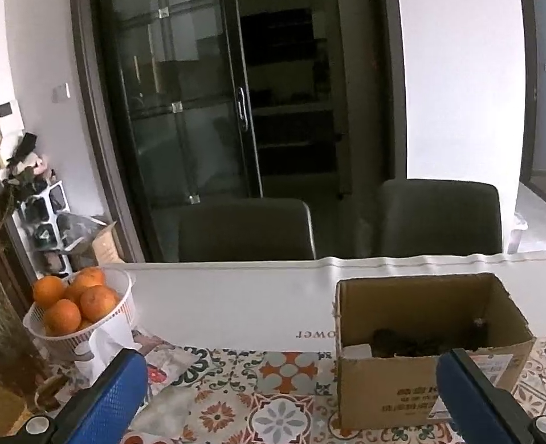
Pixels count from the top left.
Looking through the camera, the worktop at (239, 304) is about 69.8 centimetres away.
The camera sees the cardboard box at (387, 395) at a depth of 35.7 centimetres.
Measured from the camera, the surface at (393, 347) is 46.4 centimetres away.
